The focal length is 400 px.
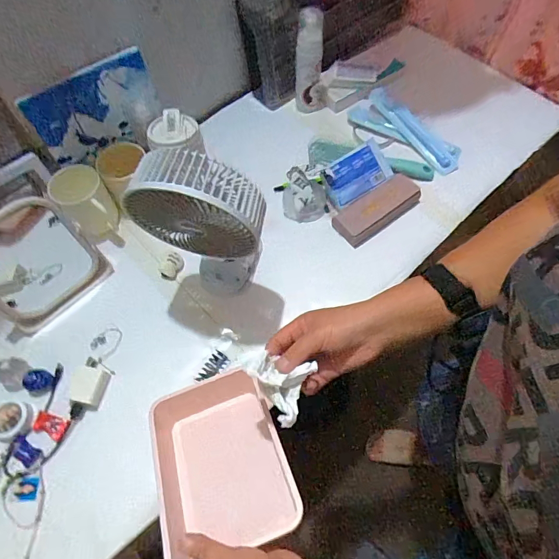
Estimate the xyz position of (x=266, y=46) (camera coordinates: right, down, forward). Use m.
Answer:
(-0.027, -0.470, 0.809)

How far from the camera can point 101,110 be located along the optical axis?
69.8cm

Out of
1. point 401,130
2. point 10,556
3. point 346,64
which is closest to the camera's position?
point 10,556

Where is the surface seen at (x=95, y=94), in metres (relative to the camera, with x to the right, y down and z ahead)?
(-0.314, -0.316, 0.684)

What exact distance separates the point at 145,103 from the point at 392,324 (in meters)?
0.60

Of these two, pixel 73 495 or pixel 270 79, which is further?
pixel 270 79

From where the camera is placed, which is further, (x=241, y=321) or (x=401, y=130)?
(x=401, y=130)

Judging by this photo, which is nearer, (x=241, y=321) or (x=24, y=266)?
(x=241, y=321)

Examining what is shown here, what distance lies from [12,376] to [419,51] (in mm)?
1092

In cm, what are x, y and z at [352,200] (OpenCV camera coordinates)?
(13.2, -14.3, 72.2)

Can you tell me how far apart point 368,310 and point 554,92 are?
2.574 feet

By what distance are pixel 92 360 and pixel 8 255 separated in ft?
1.03

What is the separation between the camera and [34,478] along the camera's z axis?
541 millimetres

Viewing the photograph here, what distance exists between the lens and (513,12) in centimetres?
81.6

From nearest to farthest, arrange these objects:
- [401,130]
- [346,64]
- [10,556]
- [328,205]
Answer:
[10,556], [328,205], [401,130], [346,64]

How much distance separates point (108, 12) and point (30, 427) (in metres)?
0.61

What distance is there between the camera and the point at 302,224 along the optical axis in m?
0.73

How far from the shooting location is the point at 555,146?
803 millimetres

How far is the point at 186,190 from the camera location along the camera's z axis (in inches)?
15.69

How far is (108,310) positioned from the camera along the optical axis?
657mm

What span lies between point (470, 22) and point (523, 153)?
0.45m

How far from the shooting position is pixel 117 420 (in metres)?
0.58

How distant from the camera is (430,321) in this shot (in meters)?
0.41
